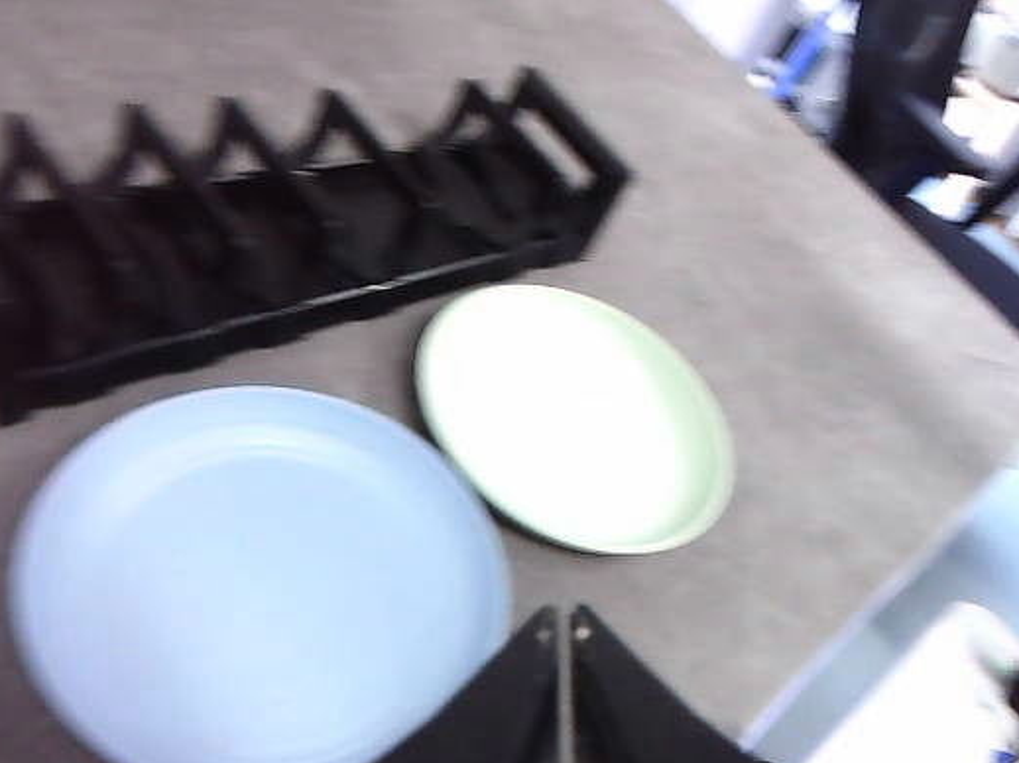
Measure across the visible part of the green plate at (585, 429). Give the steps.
Actual size ≈ 20.1 cm
Edge pixels: (457, 301), (694, 537)
Size in the image = √((694 − 457)² + (537 − 301)²) = 334 px
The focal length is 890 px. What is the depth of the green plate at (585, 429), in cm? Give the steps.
Distance = focal length × actual size / size in the image = 890 × 20.1 / 334 = 53.6 cm
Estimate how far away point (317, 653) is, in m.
0.386
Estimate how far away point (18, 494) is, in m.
0.378
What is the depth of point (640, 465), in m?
0.548
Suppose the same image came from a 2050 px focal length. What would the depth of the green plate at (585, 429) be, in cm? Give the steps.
Distance = focal length × actual size / size in the image = 2050 × 20.1 / 334 = 123.4 cm
